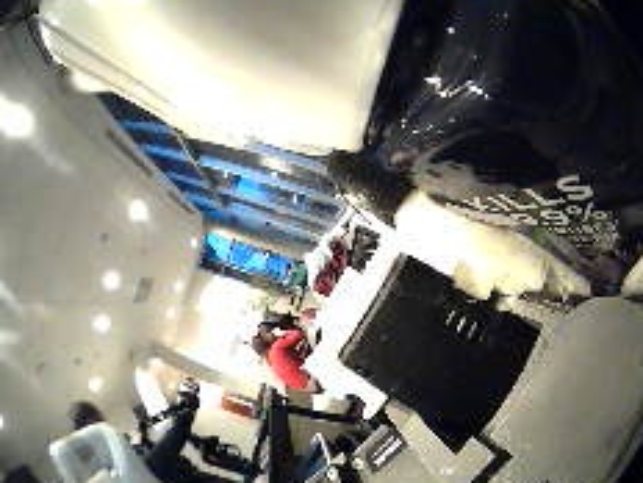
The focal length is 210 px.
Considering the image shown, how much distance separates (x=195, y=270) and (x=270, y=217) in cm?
329.0

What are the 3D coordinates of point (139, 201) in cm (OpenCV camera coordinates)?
(-361.6, -85.4, 328.6)

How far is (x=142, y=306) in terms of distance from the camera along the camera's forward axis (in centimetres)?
369.7

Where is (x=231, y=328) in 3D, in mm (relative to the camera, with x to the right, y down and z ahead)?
(-2695, 2627, 5671)

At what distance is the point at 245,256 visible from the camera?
21.555ft

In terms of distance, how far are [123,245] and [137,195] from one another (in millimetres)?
1018

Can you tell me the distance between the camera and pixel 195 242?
5961mm

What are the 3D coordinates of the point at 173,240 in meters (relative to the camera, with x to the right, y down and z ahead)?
(-3.847, -0.069, 4.707)

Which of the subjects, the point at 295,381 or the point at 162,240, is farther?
the point at 162,240

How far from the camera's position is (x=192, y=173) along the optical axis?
164.01 inches

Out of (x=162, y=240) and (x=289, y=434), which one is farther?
(x=162, y=240)

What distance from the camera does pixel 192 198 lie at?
4924 millimetres

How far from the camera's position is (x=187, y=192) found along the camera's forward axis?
479.0 centimetres

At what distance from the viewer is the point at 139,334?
3.580 m

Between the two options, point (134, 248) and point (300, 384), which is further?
point (134, 248)

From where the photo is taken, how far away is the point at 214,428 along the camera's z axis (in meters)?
4.143

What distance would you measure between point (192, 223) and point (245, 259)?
201.4 centimetres

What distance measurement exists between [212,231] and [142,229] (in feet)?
8.724

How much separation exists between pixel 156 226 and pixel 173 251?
1.026m

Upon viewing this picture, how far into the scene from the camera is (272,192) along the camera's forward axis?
4.760m

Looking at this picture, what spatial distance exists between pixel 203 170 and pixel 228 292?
12.781 ft

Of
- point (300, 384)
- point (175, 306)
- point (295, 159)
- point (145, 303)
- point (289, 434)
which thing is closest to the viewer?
point (289, 434)

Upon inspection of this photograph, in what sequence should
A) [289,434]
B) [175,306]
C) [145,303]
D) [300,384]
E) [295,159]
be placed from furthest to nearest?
[175,306]
[145,303]
[295,159]
[300,384]
[289,434]
